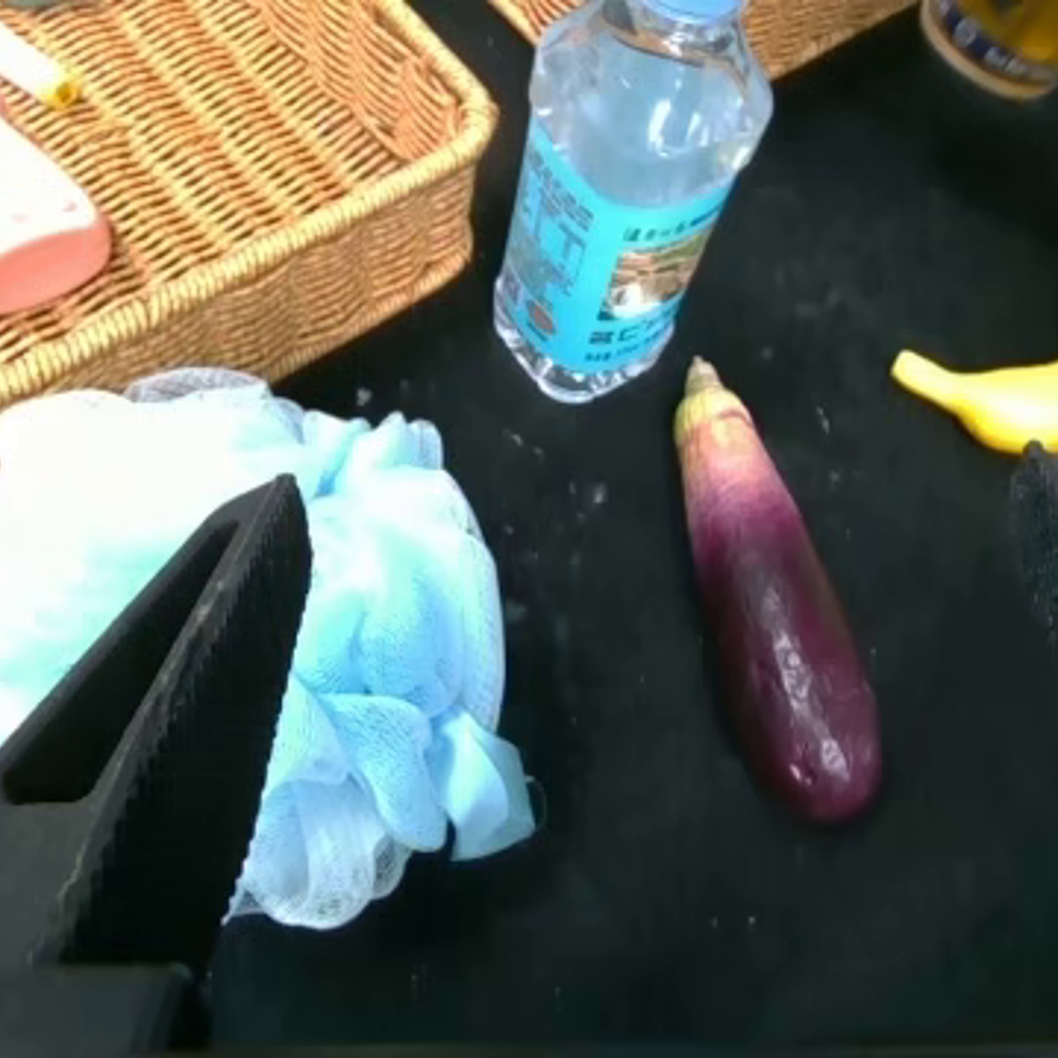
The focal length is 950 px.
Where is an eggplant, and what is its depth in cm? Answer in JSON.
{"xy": [806, 718], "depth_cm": 28.3}
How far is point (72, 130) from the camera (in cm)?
35.4
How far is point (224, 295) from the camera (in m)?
0.283
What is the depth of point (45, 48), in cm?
36.7
